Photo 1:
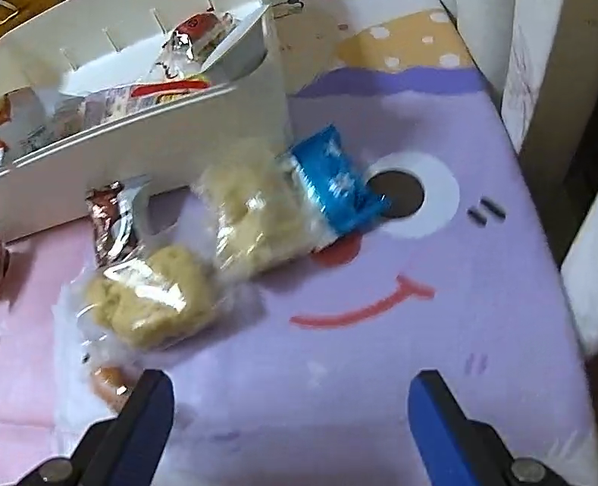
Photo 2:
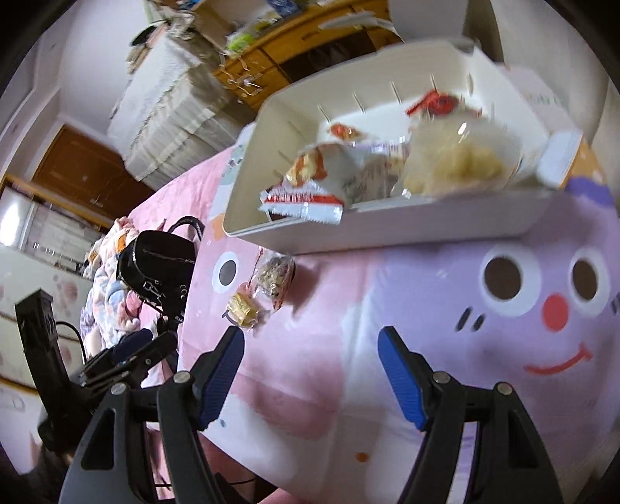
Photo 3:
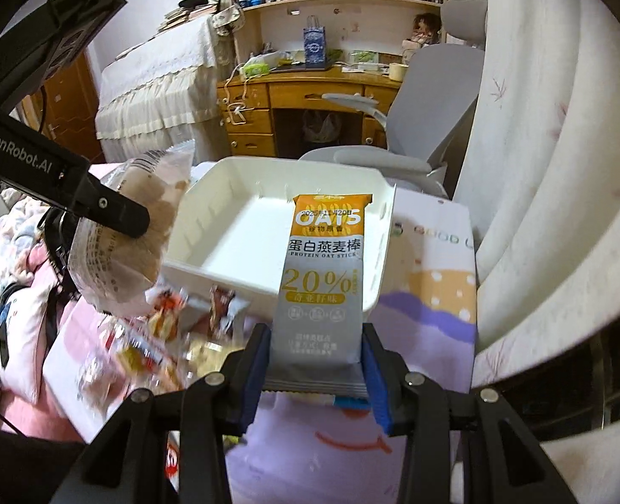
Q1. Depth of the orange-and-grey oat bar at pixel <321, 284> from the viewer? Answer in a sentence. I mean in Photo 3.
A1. The range from the camera to the orange-and-grey oat bar at pixel <321, 284> is 126 mm.

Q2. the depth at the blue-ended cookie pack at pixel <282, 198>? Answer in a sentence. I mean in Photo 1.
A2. Looking through the camera, the blue-ended cookie pack at pixel <282, 198> is about 288 mm away.

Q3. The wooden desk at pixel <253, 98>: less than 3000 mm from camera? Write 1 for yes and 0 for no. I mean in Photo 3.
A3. 1

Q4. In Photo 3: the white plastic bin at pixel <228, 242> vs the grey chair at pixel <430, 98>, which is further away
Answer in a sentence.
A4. When the white plastic bin at pixel <228, 242> and the grey chair at pixel <430, 98> are compared by camera distance, the farther is the grey chair.

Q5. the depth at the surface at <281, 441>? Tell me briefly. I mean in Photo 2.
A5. The depth of the surface at <281, 441> is 227 mm.

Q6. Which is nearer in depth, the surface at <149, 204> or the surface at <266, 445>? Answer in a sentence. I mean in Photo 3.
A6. Between the surface at <266, 445> and the surface at <149, 204>, the nearer to the camera turns out to be the surface at <149, 204>.

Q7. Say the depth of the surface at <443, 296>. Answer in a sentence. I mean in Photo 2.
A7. The distance from the camera to the surface at <443, 296> comes out to 189 mm.

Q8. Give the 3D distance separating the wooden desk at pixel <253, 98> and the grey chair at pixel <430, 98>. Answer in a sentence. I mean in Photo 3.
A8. The distance separating the wooden desk at pixel <253, 98> and the grey chair at pixel <430, 98> is roughly 963 mm.

